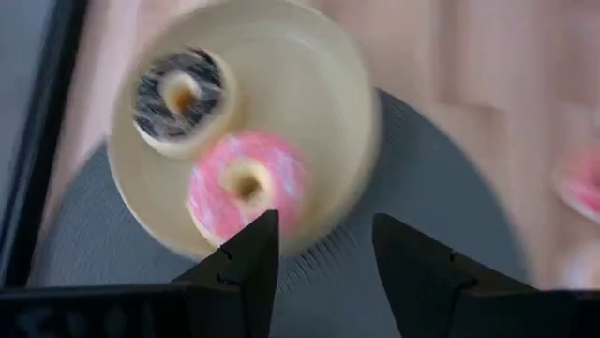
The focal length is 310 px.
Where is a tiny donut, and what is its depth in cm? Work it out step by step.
Position in the image: (186, 99)
Edges: (140, 132), (229, 68)
Size in the image = √((229 - 140)² + (132 - 68)²) = 110 px
Real size ≈ 8.0 cm
Depth = focal length · real size / size in the image = 310 · 8.0 / 110 = 22.5 cm
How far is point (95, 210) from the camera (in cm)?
25.0
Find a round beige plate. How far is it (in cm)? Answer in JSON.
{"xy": [291, 54], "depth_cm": 23.9}
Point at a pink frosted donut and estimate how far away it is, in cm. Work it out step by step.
Position in the image: (248, 176)
Edges: (189, 194), (306, 181)
Size in the image = √((306 - 189)² + (194 - 181)²) = 118 px
Real size ≈ 7.9 cm
Depth = focal length · real size / size in the image = 310 · 7.9 / 118 = 20.8 cm
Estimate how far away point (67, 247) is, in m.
0.248
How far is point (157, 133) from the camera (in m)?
0.219
